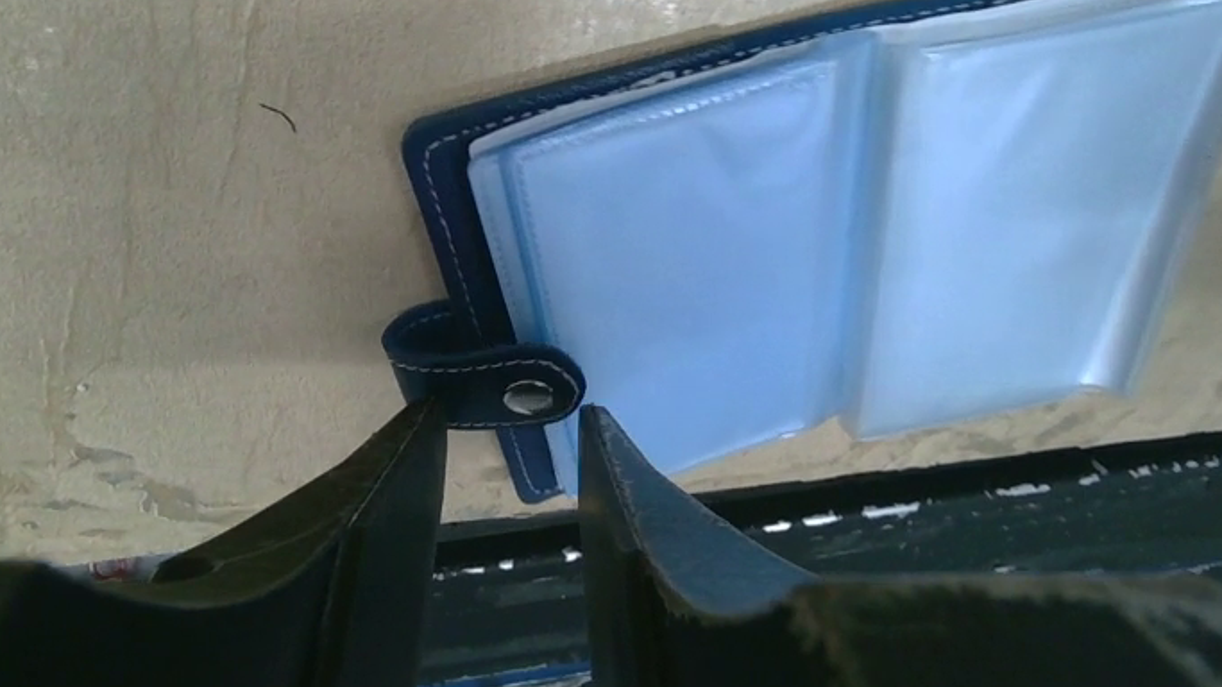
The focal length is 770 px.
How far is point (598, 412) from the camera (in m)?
0.136
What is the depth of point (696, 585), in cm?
6.8
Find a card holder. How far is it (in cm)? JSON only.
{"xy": [492, 186], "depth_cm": 12.8}
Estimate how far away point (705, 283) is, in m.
0.151
